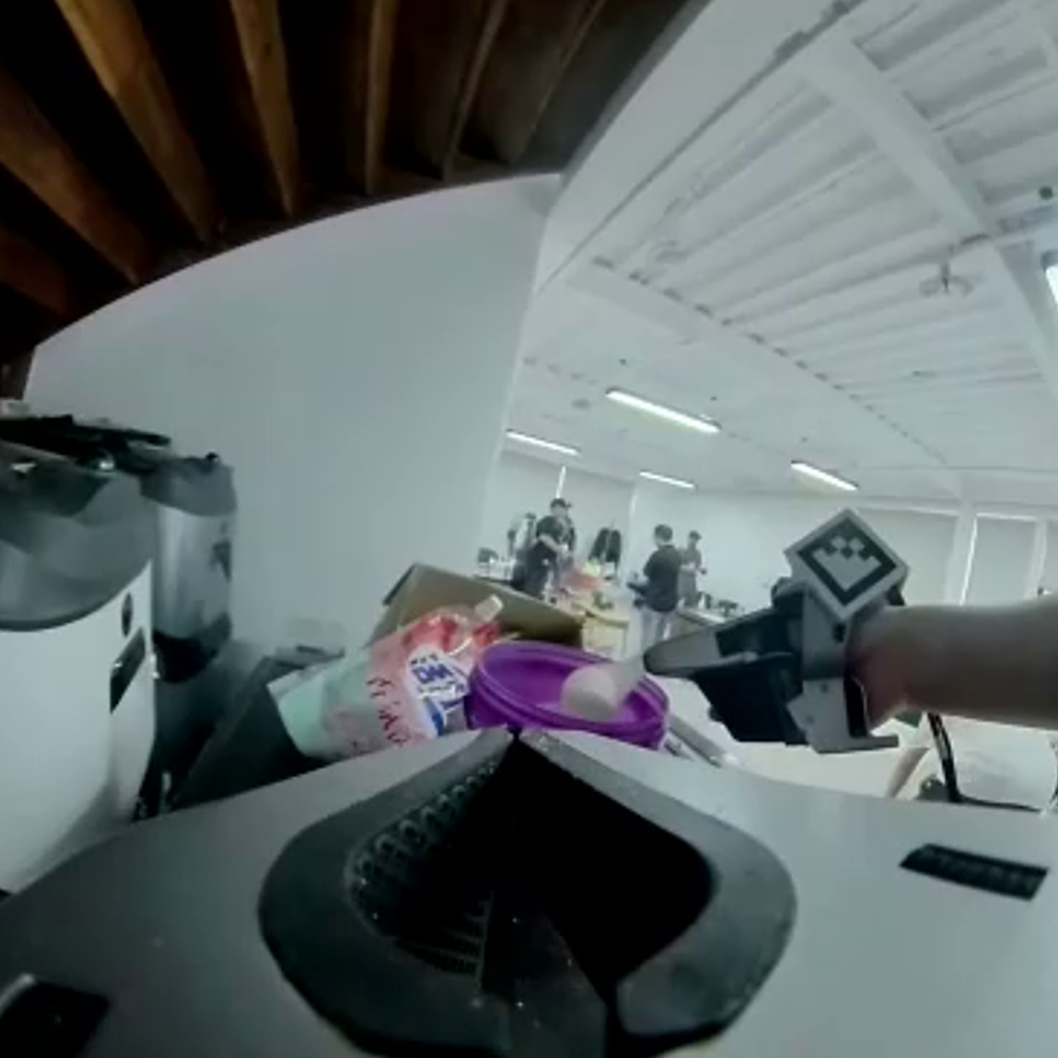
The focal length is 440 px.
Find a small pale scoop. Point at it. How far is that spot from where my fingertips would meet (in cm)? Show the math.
Where the fingertips would meet: at (540, 714), depth ≈ 11.0 cm
Small pale scoop: at (601, 691), depth ≈ 32.7 cm
Ahead = object depth - fingertip depth = 32.7 - 11.0 = 21.7 cm
Right of the fingertips ≈ 6.4 cm
Down from the fingertips ≈ 8.7 cm
Total distance = sqrt(ahead^2 + right^2 + down^2) = sqrt(21.7^2 + 6.4^2 + 8.7^2) = 24.2 cm
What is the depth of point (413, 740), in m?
0.42
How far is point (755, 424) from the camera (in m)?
4.02
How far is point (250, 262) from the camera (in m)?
1.23
